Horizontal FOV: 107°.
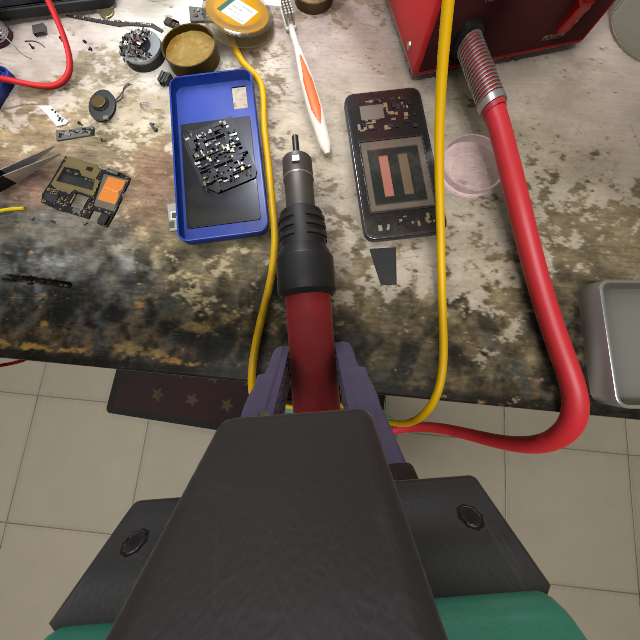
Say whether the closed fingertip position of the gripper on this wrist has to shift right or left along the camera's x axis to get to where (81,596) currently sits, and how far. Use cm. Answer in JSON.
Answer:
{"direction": "left", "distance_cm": 3.6}

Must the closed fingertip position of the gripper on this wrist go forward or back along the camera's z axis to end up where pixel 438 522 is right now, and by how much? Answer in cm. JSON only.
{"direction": "back", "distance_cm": 12.0}

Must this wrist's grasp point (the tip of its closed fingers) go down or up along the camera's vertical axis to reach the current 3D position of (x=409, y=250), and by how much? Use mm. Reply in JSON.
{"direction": "up", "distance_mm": 82}

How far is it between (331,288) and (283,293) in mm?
30

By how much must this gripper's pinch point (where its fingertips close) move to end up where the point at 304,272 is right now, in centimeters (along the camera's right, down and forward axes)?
(-0.4, -5.3, -2.7)

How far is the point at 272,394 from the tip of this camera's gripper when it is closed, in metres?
0.060

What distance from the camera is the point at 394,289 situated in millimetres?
189

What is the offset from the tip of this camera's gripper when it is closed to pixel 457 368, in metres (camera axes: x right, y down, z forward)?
(0.110, 0.013, 0.013)

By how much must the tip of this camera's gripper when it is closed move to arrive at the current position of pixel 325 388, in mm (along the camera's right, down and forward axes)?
(8, 16, -26)

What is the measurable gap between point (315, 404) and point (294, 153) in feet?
0.528

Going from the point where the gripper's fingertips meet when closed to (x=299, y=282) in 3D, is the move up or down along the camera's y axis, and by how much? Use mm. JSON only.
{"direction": "up", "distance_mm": 47}

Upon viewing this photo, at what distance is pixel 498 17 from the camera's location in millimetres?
182

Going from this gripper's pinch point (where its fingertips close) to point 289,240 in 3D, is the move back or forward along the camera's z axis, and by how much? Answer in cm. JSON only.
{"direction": "back", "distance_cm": 1.9}

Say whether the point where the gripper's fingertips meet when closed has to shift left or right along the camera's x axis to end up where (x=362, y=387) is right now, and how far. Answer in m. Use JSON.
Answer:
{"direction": "right", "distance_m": 0.024}

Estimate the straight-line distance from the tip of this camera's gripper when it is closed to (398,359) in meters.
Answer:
0.067

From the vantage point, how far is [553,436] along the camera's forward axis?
0.177 metres

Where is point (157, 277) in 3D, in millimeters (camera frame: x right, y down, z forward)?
(-133, -35, 192)

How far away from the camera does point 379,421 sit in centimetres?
8.7

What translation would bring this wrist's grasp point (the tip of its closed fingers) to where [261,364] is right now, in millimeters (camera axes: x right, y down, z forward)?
(-41, 10, 15)
